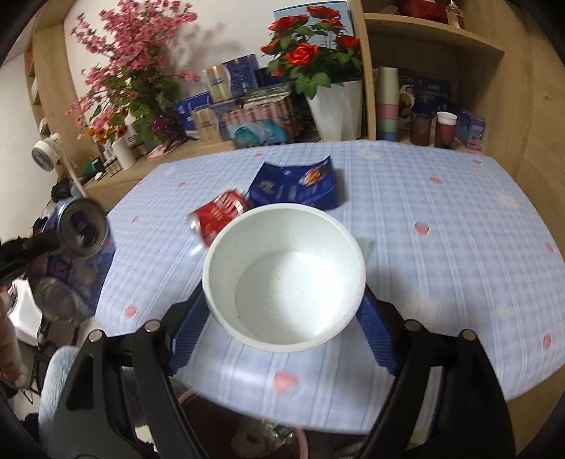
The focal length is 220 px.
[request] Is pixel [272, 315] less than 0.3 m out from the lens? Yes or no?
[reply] Yes.
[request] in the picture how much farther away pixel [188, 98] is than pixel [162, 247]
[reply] Approximately 0.522 m.
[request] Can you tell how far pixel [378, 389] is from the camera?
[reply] Approximately 0.148 m.
